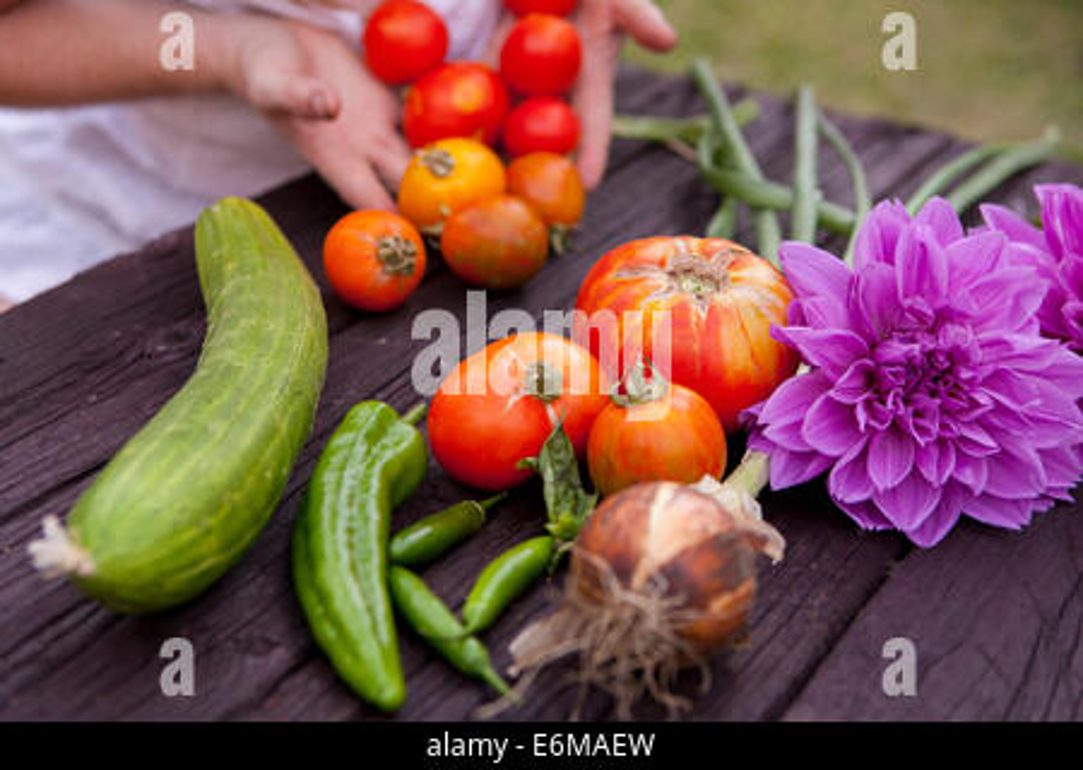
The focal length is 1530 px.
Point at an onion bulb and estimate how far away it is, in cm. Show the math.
Position in the image: (653, 590)
Edge pixels: (523, 684), (752, 501)
Size in pixels = √((752 - 523)² + (684 - 501)²) = 293 px
True size ≈ 9.8 cm
Distance = focal length × true size / size in pixels = 1530 × 9.8 / 293 = 51.2 cm
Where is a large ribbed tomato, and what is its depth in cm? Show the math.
Position in the image: (689, 318)
Edge pixels: (586, 280), (795, 357)
Size in pixels = √((795 - 586)² + (357 - 280)²) = 223 px
True size ≈ 9.0 cm
Distance = focal length × true size / size in pixels = 1530 × 9.0 / 223 = 61.7 cm
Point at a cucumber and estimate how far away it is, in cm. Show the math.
Position in the image: (205, 429)
Edge pixels: (123, 607), (292, 251)
Size in pixels = √((292 - 123)² + (607 - 251)²) = 394 px
True size ≈ 14.4 cm
Distance = focal length × true size / size in pixels = 1530 × 14.4 / 394 = 55.9 cm
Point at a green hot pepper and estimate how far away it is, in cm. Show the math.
Position in the image: (357, 545)
Edge pixels: (350, 684), (367, 403)
Size in pixels = √((367 - 350)² + (684 - 403)²) = 282 px
True size ≈ 10.4 cm
Distance = focal length × true size / size in pixels = 1530 × 10.4 / 282 = 56.4 cm
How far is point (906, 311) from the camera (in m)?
0.590
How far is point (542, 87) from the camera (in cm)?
87.9
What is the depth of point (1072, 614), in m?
0.575
